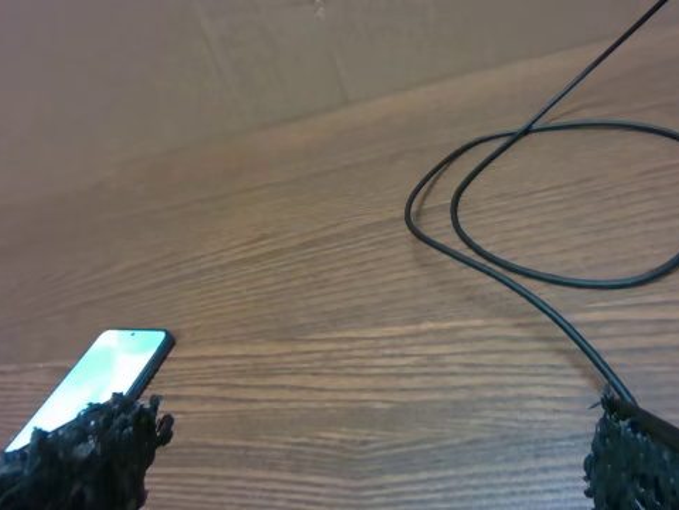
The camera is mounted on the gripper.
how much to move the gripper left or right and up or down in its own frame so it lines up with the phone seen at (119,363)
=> 18.6 centimetres to the left, 13.5 centimetres down
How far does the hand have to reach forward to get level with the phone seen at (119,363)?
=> Roughly 19.0 centimetres
